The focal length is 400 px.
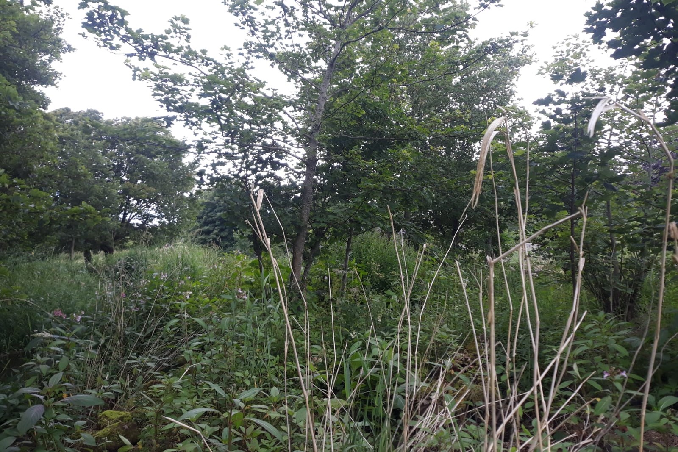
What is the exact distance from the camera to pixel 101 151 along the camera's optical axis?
11805mm

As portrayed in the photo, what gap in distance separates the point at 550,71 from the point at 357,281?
2506mm

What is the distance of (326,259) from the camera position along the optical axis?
14.5 ft

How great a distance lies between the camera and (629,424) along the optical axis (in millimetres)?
1555

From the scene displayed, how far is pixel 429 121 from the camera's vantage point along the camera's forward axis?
4883 millimetres

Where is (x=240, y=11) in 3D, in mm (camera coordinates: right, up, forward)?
(-974, 2111, 3955)

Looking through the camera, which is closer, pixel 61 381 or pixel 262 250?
pixel 61 381

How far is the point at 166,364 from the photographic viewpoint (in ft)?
8.89

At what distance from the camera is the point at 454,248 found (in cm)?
521

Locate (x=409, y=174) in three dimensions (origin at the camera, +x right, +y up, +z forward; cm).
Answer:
(68, 49, 387)

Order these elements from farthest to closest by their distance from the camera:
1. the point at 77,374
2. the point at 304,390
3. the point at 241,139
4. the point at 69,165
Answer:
the point at 69,165 → the point at 241,139 → the point at 77,374 → the point at 304,390

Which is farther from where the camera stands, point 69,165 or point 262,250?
point 69,165

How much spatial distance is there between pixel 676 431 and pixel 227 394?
1.79 m

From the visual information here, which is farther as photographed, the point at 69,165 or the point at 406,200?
the point at 69,165

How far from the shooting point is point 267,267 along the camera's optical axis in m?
3.82

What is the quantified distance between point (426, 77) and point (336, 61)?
1011 millimetres

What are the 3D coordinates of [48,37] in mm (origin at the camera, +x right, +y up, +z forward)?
(-6460, 4200, 8945)

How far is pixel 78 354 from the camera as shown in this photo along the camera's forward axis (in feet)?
7.95

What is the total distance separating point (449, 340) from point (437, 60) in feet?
9.03

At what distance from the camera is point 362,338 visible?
2578 mm

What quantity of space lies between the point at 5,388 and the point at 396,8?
3836mm

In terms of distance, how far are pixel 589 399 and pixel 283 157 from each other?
3.00m

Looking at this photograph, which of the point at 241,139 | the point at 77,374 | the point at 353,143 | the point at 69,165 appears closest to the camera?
the point at 77,374
